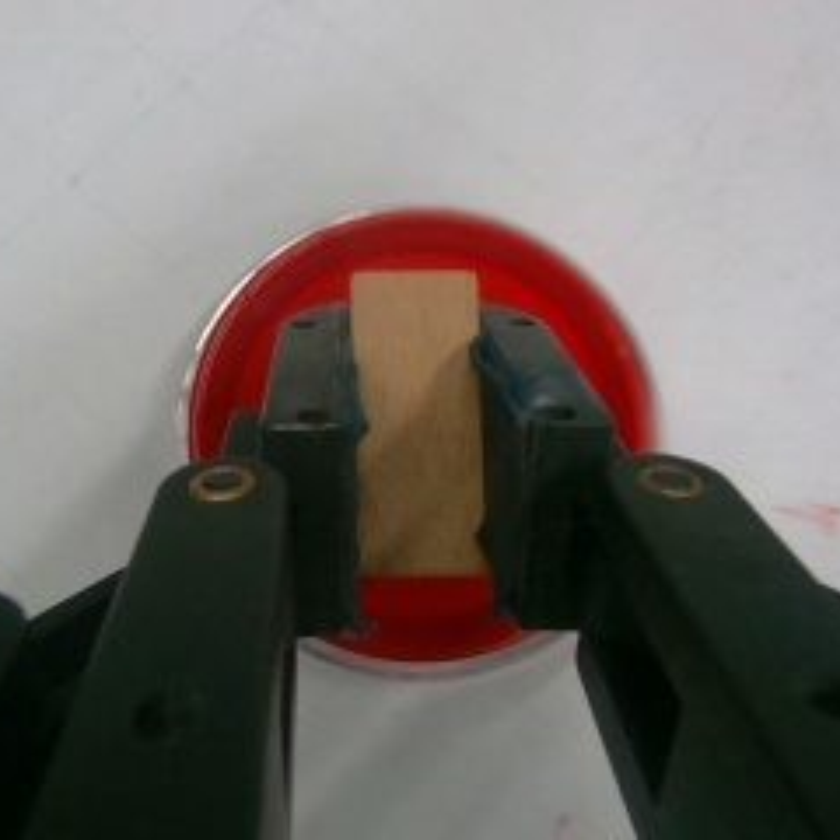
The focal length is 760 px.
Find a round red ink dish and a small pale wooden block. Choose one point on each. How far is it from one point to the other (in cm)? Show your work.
Round red ink dish: at (435, 631), depth ≈ 11.7 cm
Small pale wooden block: at (414, 306), depth ≈ 10.0 cm
Offset across the image ≈ 4.8 cm
Depth offset = 11.7 - 10.0 = 1.7 cm
Distance = sqrt(offset across the image^2 + depth offset^2) = sqrt(4.8^2 + 1.7^2) = 5.1 cm
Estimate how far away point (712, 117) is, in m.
0.154
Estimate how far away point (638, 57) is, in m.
0.158
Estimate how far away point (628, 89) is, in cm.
15.6
